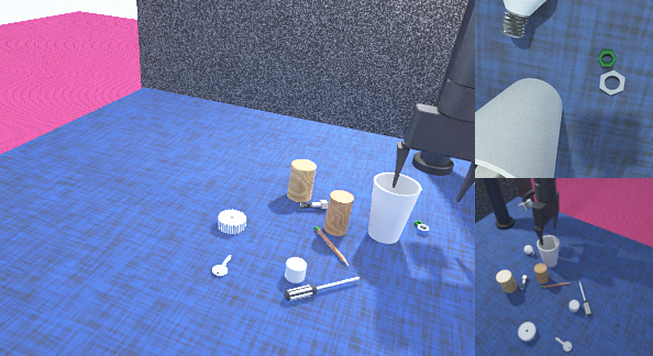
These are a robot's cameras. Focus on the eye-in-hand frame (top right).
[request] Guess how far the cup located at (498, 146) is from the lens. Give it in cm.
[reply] 11 centimeters.
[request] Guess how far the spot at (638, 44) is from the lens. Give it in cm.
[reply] 17 centimeters.
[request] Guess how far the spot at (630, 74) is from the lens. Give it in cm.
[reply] 18 centimeters.
